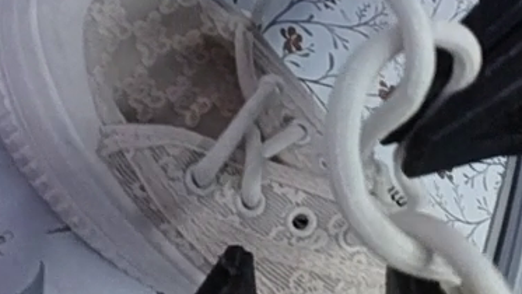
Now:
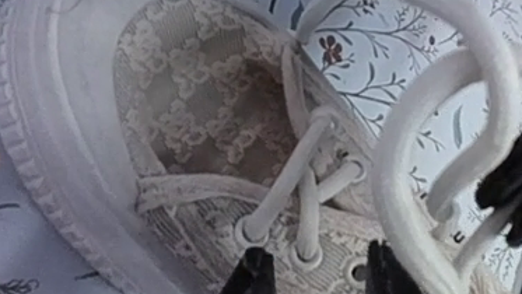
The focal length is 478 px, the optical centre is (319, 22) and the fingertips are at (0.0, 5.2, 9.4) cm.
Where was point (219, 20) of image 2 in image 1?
out of view
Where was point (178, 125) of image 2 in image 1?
[140, 88]
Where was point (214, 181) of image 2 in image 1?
[169, 131]
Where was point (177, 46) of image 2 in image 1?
[140, 18]
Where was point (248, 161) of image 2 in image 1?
[203, 125]
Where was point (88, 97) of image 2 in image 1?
[61, 54]
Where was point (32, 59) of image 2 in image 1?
[15, 21]
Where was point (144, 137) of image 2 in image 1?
[109, 93]
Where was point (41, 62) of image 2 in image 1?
[22, 23]
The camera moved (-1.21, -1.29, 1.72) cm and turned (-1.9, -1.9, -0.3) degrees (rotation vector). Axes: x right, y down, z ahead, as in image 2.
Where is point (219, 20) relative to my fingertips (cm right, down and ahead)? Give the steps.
In image 1: out of view, so can't triangulate
Depth: about 13.4 cm
Right of the camera = (x - centre x) * depth / focal length = (219 - 319) * 13.4 / 478 = -2.8 cm
Down from the camera = (y - centre y) * depth / focal length = (20 - 22) * 13.4 / 478 = -0.1 cm
From the fingertips = (right, down, depth) - fingertips = (-2.8, -0.1, 13.4) - (0.0, 5.2, 9.4) = (-2.8, -5.3, 4.0) cm
Would the fingertips close on that exact spot? no
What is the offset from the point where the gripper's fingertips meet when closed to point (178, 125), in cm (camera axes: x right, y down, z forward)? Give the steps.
In image 1: (140, 88)
Lens distortion: large, but it mostly cancels out here
Without the rotation = (140, 88) rotated by (1.9, 1.9, 0.3) degrees = (158, 70)
Shift in y = 70 - 125 = -55 px
Pixels from centre = 70 - 22 = 48 px
Depth = (focal length * move down - pixels from centre * move ahead) / shift = (478 * (-1.29) - 48 * 1.72) / (-55) = (-616.62 - 82.56) / (-55) = -699.18 / (-55) = 12.7 cm
Right of the camera: about -3.9 cm
Down from the camera: about 2.8 cm
From the fingertips = (right, down, depth) - fingertips = (-3.9, 2.8, 12.7) - (0.0, 5.2, 9.4) = (-3.9, -2.4, 3.3) cm
Would the fingertips close on that exact spot? no
